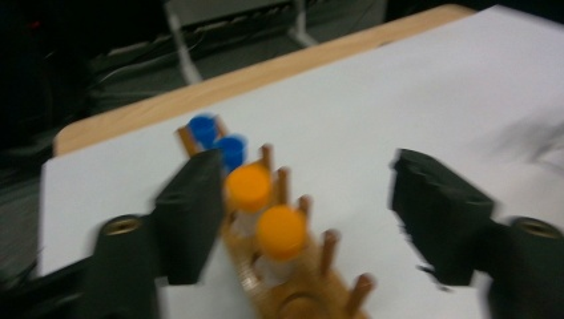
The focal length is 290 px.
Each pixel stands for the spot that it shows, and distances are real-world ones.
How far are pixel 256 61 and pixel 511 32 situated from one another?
1385mm

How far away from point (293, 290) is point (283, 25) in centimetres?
214.8

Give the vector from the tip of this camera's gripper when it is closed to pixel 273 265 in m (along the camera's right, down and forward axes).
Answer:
(-0.013, 0.040, 0.017)

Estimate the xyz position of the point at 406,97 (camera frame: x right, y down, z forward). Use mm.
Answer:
(165, -83, 384)

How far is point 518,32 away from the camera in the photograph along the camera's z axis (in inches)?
19.39

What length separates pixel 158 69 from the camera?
174.5 centimetres

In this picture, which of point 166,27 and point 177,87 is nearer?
point 177,87

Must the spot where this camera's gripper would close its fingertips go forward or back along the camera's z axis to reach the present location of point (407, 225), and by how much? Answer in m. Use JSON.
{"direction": "back", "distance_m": 0.027}

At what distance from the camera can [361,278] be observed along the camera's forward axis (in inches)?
6.09

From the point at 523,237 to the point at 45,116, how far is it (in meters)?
1.51

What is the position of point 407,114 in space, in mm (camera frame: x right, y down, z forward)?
(157, -56, 360)

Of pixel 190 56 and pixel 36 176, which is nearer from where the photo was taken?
pixel 36 176

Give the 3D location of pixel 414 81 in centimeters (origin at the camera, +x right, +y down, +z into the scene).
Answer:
(18.8, -11.1, 40.8)

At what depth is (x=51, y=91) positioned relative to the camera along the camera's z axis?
3.795 feet

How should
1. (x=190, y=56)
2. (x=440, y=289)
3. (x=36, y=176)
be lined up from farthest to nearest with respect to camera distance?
1. (x=190, y=56)
2. (x=36, y=176)
3. (x=440, y=289)

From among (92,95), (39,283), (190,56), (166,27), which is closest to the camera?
(39,283)

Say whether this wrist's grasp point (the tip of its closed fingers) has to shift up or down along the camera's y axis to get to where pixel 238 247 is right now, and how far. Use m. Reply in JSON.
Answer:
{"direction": "down", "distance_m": 0.040}

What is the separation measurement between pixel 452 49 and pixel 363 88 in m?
0.19

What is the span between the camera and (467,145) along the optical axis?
1.045ft

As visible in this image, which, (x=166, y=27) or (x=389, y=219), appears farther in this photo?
(x=166, y=27)

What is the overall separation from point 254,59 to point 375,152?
1557 millimetres

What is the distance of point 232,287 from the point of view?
22.0 centimetres

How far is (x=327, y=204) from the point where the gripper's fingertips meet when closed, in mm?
169

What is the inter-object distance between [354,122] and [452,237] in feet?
0.98

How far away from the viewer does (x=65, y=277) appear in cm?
6.0

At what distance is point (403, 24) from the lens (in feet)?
1.91

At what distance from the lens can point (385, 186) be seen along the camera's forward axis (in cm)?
28.6
